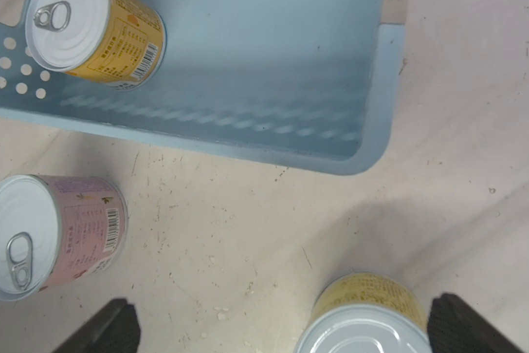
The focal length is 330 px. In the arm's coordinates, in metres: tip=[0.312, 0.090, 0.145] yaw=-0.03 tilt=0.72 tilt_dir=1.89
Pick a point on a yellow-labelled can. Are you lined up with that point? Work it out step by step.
Yellow-labelled can: pixel (369, 351)
Where the gripper would land if lowered straight down: (339, 251)
Offset right in the picture ≈ 0.020 m
Offset up in the picture ≈ -0.033 m
Picture right, in the arm's axes = (cos(yaw), sin(yaw)) = (cos(-0.03), sin(-0.03)) = (1.000, -0.030)
Picture up, in the arm's axes = (-sin(yaw), cos(yaw)) = (0.030, 1.000)
Move = offset right × picture right + offset up × picture up = 0.020 × (1.000, -0.030) + (-0.033) × (0.030, 1.000) = (0.019, -0.034) m
New position = tip + move = (0.312, 0.090) + (0.019, -0.034) = (0.331, 0.056) m
Distance to move = √(0.019² + (-0.034)²) = 0.039 m
Lined up (within 0.02 m)? 0.039 ≥ 0.02, so no
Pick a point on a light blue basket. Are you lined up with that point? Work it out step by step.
Light blue basket: pixel (262, 18)
Where the gripper would land if lowered straight down: (339, 251)
Offset right in the picture ≈ -0.055 m
Offset up in the picture ≈ 0.162 m
Picture right, in the arm's axes = (cos(yaw), sin(yaw)) = (cos(-0.03), sin(-0.03)) = (1.000, -0.030)
Picture up, in the arm's axes = (-sin(yaw), cos(yaw)) = (0.030, 1.000)
Move = offset right × picture right + offset up × picture up = -0.055 × (1.000, -0.030) + 0.162 × (0.030, 1.000) = (-0.050, 0.164) m
New position = tip + move = (0.312, 0.090) + (-0.050, 0.164) = (0.262, 0.254) m
Distance to move = √((-0.050)² + 0.164²) = 0.171 m
Lined up (within 0.02 m)? 0.171 ≥ 0.02, so no
